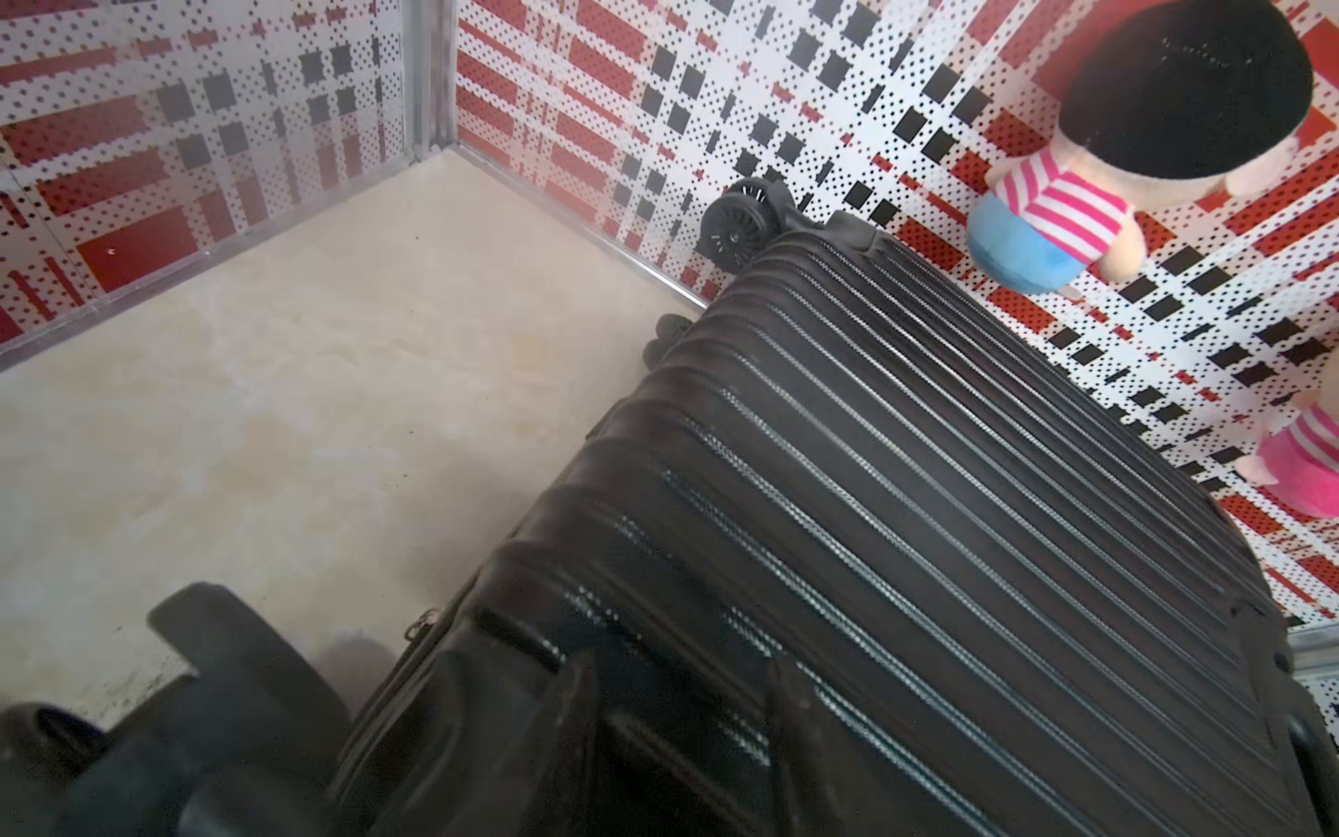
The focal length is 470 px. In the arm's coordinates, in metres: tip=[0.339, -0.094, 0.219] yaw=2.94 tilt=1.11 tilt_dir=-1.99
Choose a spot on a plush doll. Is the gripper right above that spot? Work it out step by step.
Plush doll: pixel (1188, 100)
Spot straight below the gripper: (653, 684)
Gap right in the picture ≈ 0.275 m
Gap up in the picture ≈ 0.272 m
Picture right, in the arm's axes = (cos(yaw), sin(yaw)) = (cos(2.94), sin(2.94)) = (-0.980, 0.200)
Picture up, in the arm's axes = (-sin(yaw), cos(yaw)) = (-0.200, -0.980)
Move = gap right · picture right + gap up · picture up = 0.275 · (-0.980, 0.200) + 0.272 · (-0.200, -0.980) = (-0.324, -0.212) m
Target = tip + move = (0.339, -0.094) + (-0.324, -0.212) = (0.015, -0.306) m
Length of the move = √((-0.324)² + (-0.212)²) = 0.387 m
Lined up (within 0.02 m)? 0.387 ≥ 0.02, so no
